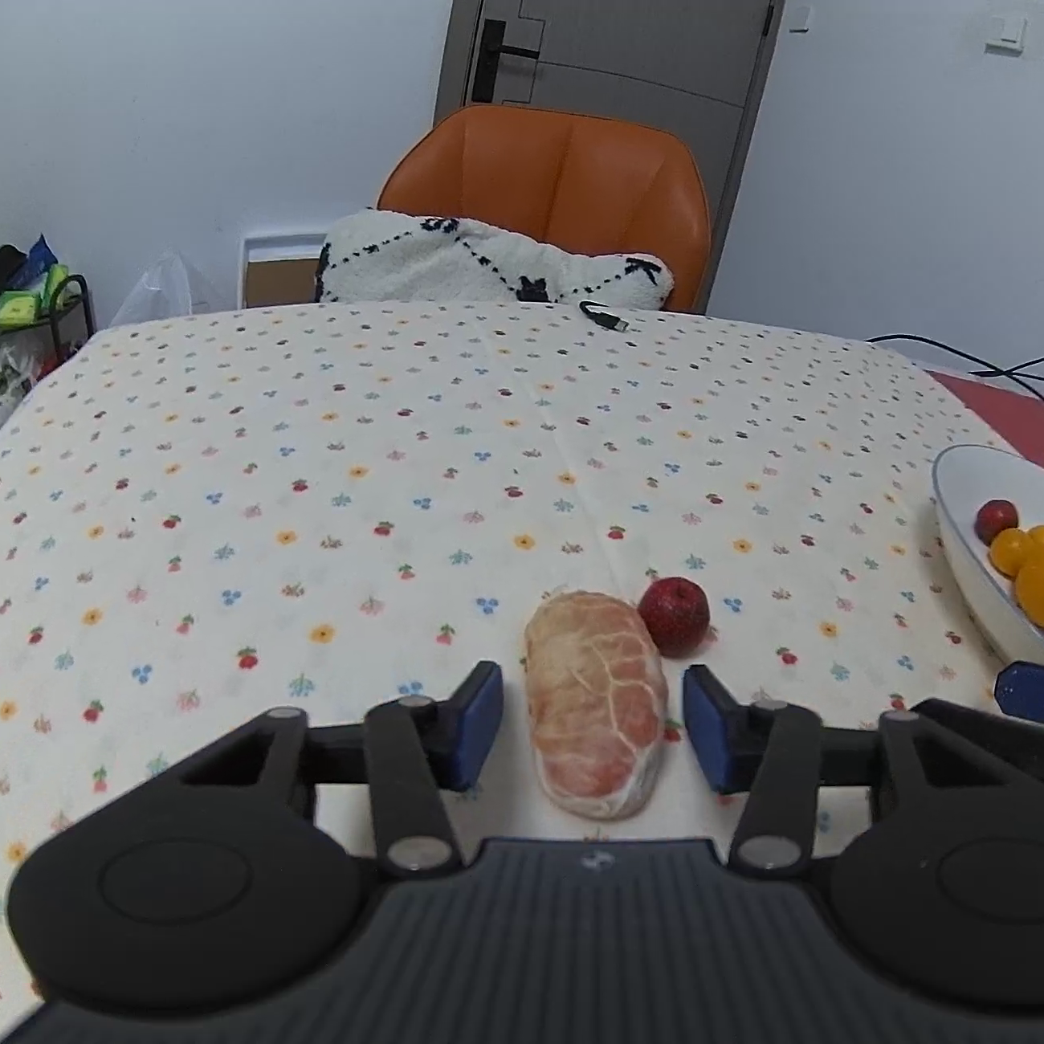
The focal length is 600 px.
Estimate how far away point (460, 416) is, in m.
0.279
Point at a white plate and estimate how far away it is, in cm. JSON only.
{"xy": [969, 476], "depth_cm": 27.7}
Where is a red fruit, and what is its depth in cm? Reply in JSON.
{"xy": [674, 607], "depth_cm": 18.2}
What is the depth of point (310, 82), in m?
1.014
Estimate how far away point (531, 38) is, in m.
1.095
